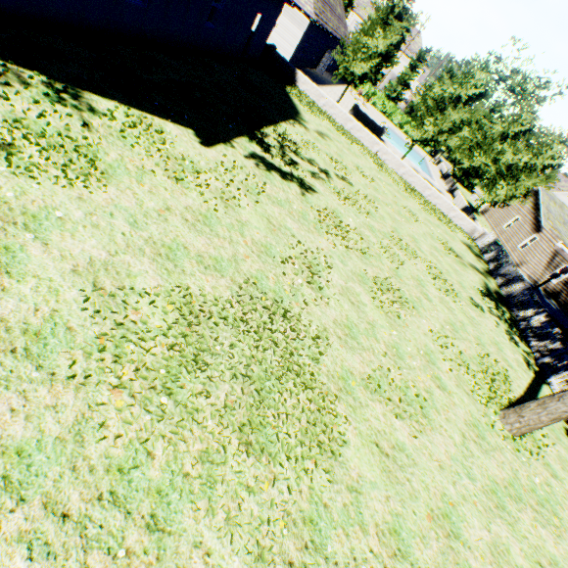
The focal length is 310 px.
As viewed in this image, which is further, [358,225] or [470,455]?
[358,225]

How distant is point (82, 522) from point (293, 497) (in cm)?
238

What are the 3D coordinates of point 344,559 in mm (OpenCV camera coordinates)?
(747, 3449, 3816)

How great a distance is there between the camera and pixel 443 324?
10446mm

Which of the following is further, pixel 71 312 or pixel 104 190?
pixel 104 190

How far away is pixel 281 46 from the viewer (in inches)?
1022

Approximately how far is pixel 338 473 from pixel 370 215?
1093cm

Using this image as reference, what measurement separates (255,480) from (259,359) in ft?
5.62

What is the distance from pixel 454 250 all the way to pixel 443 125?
939 centimetres

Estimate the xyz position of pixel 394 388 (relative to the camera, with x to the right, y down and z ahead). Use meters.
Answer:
(2.34, 2.24, 6.68)

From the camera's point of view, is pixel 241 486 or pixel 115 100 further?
pixel 115 100

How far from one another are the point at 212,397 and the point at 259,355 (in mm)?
1081

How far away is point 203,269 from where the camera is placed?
5.66m

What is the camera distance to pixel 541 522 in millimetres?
6631

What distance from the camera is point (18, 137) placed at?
5153 millimetres

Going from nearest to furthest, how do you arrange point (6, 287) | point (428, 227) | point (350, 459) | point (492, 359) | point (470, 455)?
point (6, 287) < point (350, 459) < point (470, 455) < point (492, 359) < point (428, 227)

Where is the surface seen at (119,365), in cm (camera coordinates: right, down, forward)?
(-202, 101, 376)

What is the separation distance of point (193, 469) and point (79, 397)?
149cm

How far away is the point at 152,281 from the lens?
15.9 ft

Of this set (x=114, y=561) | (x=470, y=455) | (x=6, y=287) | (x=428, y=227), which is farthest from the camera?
(x=428, y=227)

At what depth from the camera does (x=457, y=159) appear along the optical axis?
3580cm

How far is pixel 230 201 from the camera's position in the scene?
25.4 feet

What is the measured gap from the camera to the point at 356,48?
70.6 feet
